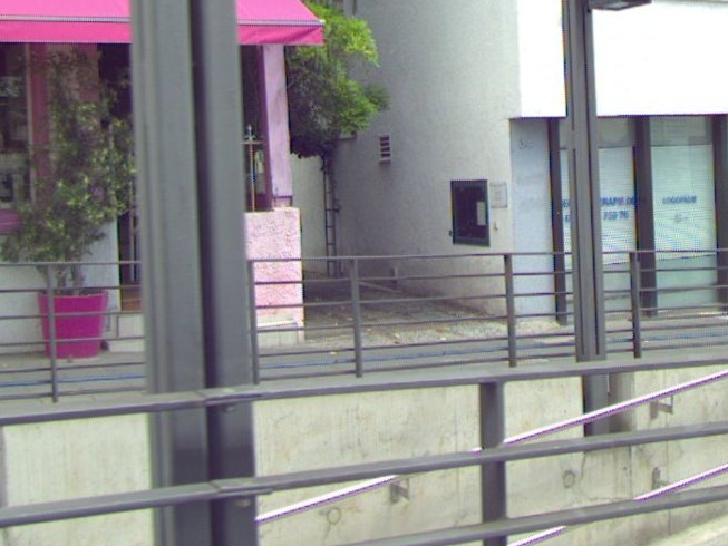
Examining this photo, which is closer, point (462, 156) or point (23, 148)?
point (23, 148)

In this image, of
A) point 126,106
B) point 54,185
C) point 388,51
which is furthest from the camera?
point 388,51

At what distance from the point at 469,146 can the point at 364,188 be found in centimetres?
360

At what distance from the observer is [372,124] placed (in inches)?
674

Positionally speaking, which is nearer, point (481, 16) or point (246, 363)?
point (246, 363)

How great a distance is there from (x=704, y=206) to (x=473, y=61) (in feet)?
13.0

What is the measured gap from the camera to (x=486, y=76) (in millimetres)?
13851

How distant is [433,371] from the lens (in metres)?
9.97

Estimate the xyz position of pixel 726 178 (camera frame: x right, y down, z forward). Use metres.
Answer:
(5.19, -1.30, 15.44)

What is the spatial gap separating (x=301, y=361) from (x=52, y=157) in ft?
10.6

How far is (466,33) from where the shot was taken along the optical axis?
1417 centimetres

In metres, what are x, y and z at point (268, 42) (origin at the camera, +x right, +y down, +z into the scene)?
(-1.06, -2.46, 12.08)

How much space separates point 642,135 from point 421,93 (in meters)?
3.16

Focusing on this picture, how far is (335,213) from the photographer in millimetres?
18854

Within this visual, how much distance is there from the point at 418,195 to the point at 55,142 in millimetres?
6345

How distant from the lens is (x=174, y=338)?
37.2ft

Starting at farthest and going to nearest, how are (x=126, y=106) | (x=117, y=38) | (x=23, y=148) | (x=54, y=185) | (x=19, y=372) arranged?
(x=23, y=148)
(x=54, y=185)
(x=19, y=372)
(x=126, y=106)
(x=117, y=38)

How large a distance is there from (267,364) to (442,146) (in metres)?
5.80

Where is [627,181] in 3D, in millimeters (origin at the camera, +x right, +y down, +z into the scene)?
(3551, -1198, 14591)

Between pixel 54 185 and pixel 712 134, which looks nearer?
pixel 54 185

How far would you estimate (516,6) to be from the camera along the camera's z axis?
13.2 meters

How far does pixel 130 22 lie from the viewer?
4.63 feet

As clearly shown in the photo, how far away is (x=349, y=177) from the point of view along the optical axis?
1815 centimetres
